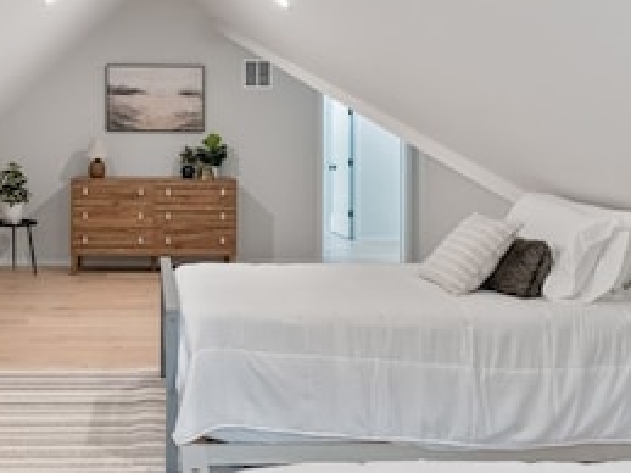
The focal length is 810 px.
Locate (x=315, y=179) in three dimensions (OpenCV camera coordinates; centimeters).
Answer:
(-2, -53, 743)

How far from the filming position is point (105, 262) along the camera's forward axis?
699 centimetres

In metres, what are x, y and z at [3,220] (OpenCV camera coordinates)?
(-2.62, -0.12, 6.57)

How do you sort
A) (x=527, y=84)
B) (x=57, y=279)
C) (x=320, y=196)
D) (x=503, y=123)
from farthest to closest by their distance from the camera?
(x=320, y=196), (x=57, y=279), (x=503, y=123), (x=527, y=84)

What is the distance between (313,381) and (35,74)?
448cm

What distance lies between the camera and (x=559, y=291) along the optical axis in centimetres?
325

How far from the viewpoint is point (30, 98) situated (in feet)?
22.3

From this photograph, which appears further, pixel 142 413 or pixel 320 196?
pixel 320 196

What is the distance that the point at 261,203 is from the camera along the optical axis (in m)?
7.38

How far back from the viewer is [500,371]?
293 cm

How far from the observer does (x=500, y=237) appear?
3.47 m

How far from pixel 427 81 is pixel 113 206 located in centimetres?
358

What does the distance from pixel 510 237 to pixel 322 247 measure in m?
4.10

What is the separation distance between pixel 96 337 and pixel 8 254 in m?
2.73

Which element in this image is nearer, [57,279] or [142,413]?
[142,413]

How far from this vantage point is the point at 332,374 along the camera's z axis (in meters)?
2.84

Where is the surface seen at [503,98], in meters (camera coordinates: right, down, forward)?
(0.70, -0.54, 3.27)

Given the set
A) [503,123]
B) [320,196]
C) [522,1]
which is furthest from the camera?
[320,196]

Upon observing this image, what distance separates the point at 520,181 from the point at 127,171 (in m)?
3.88

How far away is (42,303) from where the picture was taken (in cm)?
546

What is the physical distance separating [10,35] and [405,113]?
235 centimetres

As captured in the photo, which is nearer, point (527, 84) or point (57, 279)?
point (527, 84)

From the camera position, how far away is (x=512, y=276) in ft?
11.0
